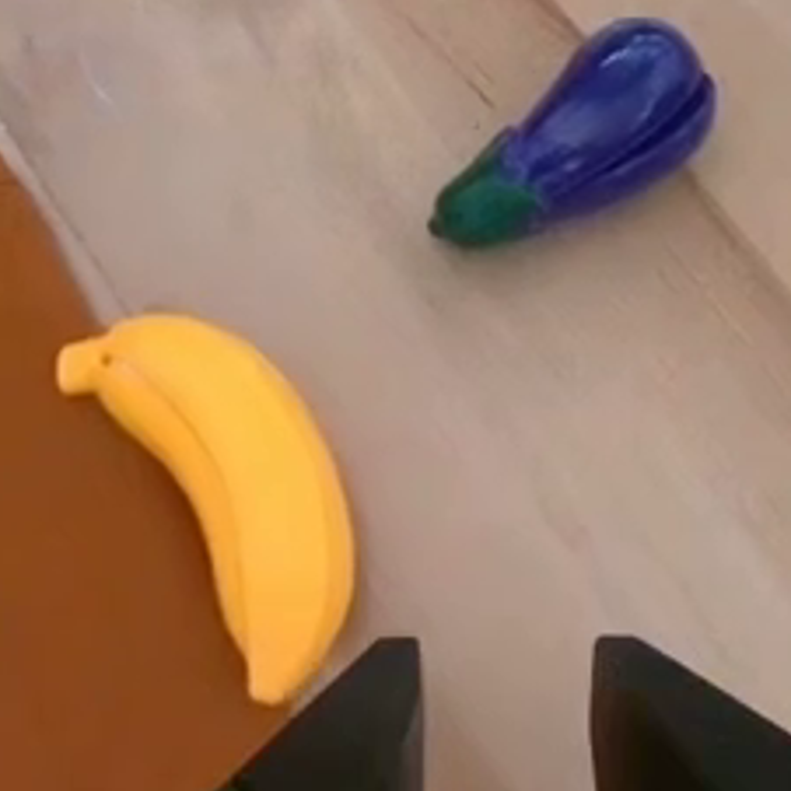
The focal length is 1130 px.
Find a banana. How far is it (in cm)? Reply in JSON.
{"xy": [239, 505], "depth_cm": 25.1}
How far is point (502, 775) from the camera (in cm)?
26.1
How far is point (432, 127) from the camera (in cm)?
29.6
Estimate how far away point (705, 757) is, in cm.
7.9
